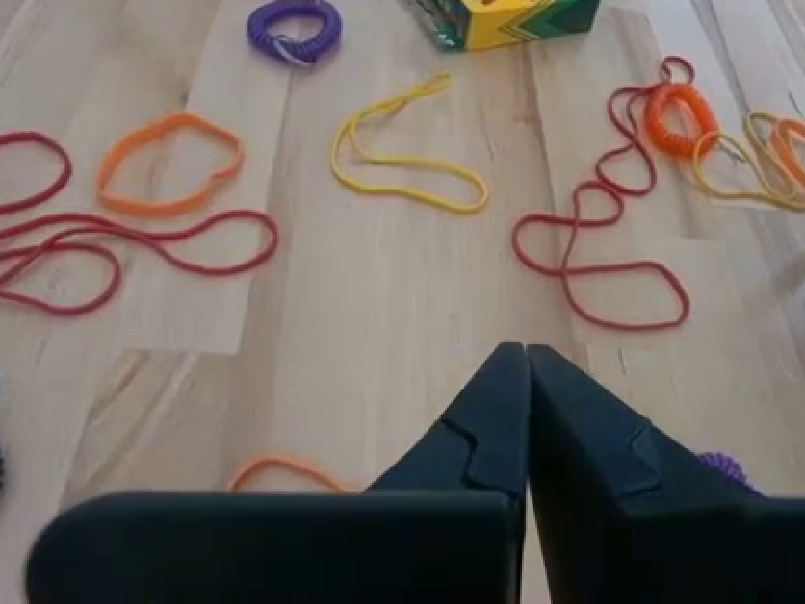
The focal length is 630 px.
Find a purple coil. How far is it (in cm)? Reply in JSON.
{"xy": [280, 47], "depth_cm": 33.8}
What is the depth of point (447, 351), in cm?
26.0
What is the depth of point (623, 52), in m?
0.409
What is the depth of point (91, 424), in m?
0.216
